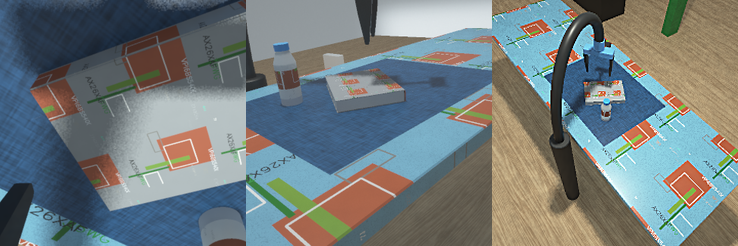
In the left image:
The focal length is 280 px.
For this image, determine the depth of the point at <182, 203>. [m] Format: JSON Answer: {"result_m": 0.293}
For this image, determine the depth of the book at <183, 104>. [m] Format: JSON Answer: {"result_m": 0.196}
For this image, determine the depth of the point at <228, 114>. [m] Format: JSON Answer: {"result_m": 0.198}
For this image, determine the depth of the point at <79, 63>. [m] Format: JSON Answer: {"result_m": 0.199}
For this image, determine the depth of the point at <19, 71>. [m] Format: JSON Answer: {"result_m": 0.214}
